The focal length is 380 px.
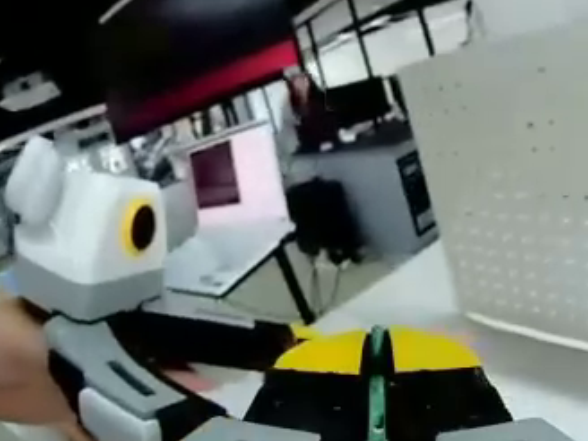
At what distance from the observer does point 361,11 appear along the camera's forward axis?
414.1cm

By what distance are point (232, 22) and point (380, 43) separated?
4034mm

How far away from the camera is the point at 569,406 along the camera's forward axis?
286mm

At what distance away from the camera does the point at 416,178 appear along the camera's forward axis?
7.830 feet

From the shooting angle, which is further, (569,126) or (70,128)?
(70,128)

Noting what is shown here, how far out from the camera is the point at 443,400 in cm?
6.9

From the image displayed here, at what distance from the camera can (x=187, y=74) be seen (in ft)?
2.420

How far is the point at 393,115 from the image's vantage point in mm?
3096

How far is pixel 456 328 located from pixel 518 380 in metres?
0.147

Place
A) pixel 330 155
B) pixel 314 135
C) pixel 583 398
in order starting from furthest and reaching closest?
pixel 314 135 > pixel 330 155 > pixel 583 398

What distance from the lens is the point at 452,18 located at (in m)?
3.132

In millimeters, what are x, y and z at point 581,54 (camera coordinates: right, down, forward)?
(235, -131, 225)

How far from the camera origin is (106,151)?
529.1cm

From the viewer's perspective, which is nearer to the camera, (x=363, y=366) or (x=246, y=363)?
(x=363, y=366)

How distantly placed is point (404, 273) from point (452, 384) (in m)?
0.659

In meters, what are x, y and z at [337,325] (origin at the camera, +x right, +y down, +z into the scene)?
(0.068, 0.179, 0.628)

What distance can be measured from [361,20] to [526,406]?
15.579 feet

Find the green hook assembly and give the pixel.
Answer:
(377,386)
